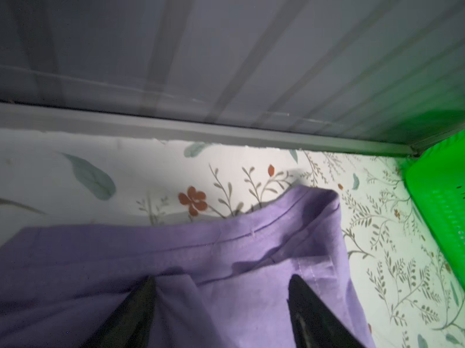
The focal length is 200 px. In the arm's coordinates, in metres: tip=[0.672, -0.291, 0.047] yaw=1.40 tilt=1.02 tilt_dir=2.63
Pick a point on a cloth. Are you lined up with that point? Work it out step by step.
Cloth: at (36, 297)
Where the gripper would land if lowered straight down: (200, 287)
Error right in the image ≈ -0.072 m
Error up in the image ≈ -0.002 m
Image right, in the arm's axes = (cos(yaw), sin(yaw)) = (cos(1.40), sin(1.40)) = (0.170, 0.985)
Image up, in the arm's axes = (-sin(yaw), cos(yaw)) = (-0.985, 0.170)
Move = error right × image right + error up × image up = -0.072 × (0.170, 0.985) + (-0.002) × (-0.985, 0.170) = (-0.010, -0.071) m
Goal = tip + move = (0.672, -0.291) + (-0.010, -0.071) = (0.662, -0.362) m
Length of the move = √((-0.010)² + (-0.071)²) = 0.072 m
Lined up (within 0.02 m)? 0.072 ≥ 0.02, so no
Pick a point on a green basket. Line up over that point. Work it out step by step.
Green basket: at (452, 180)
Where the gripper would land if lowered straight down: (200, 287)
Error right in the image ≈ 0.346 m
Error up in the image ≈ 0.114 m
Image right, in the arm's axes = (cos(yaw), sin(yaw)) = (cos(1.40), sin(1.40)) = (0.170, 0.985)
Image up, in the arm's axes = (-sin(yaw), cos(yaw)) = (-0.985, 0.170)
Move = error right × image right + error up × image up = 0.346 × (0.170, 0.985) + 0.114 × (-0.985, 0.170) = (-0.053, 0.360) m
Goal = tip + move = (0.672, -0.291) + (-0.053, 0.360) = (0.619, 0.069) m
Length of the move = √((-0.053)² + 0.360²) = 0.364 m
Lined up to begin with (within 0.02 m)? 0.364 ≥ 0.02, so no
